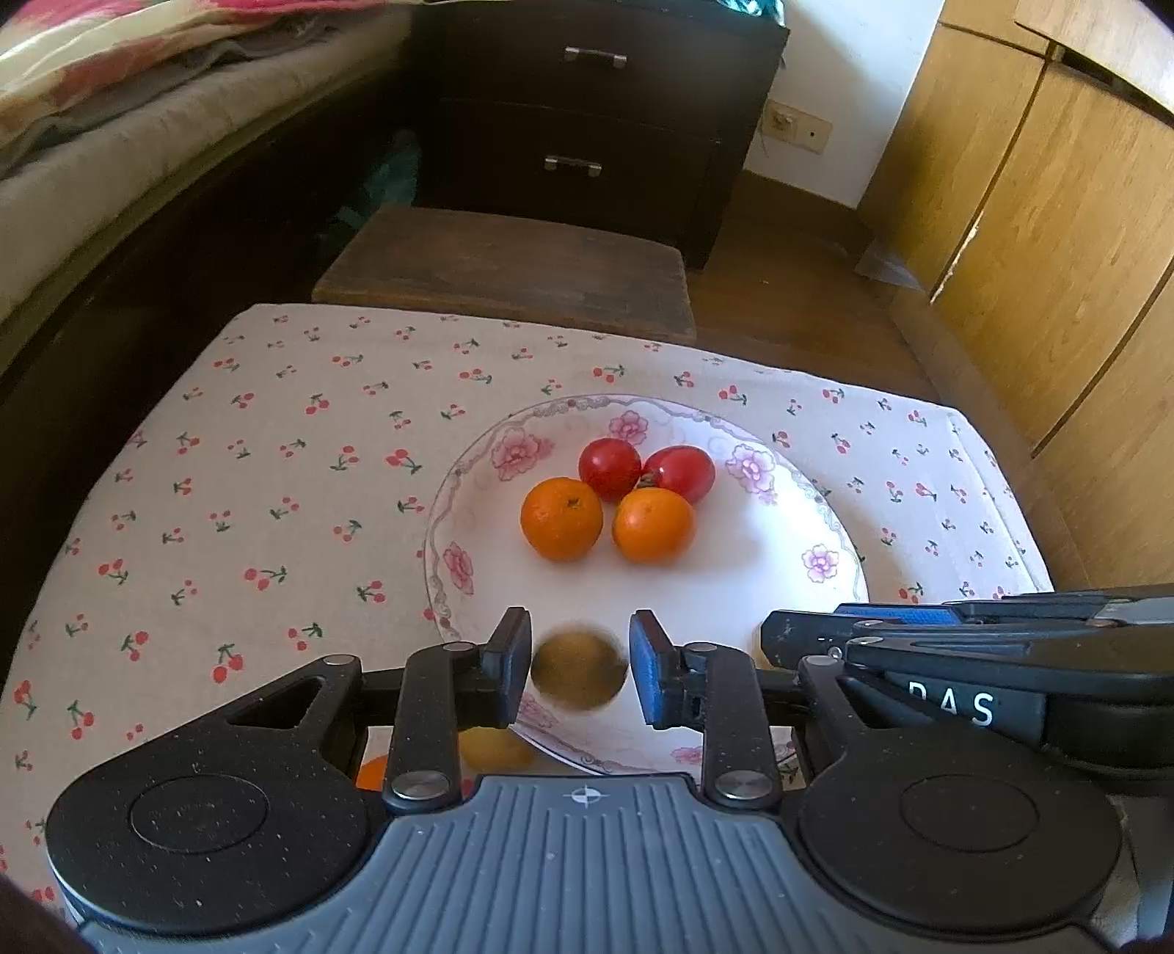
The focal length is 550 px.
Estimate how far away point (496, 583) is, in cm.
21.5
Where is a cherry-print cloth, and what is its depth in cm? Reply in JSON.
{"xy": [250, 538], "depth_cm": 21.1}
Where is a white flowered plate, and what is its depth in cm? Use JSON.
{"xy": [768, 548], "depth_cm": 25.3}
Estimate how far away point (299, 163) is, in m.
0.418
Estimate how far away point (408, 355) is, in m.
0.314
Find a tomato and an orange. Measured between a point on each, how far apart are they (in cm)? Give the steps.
Tomato: at (679, 468), depth ≈ 24.5 cm
Orange: at (560, 521), depth ≈ 21.7 cm
Gap across the image ≈ 5.7 cm
Depth gap = 24.5 - 21.7 = 2.8 cm
Straight-line distance = √(gap across the image² + depth gap²) = √(5.7² + 2.8²) = 6.4 cm
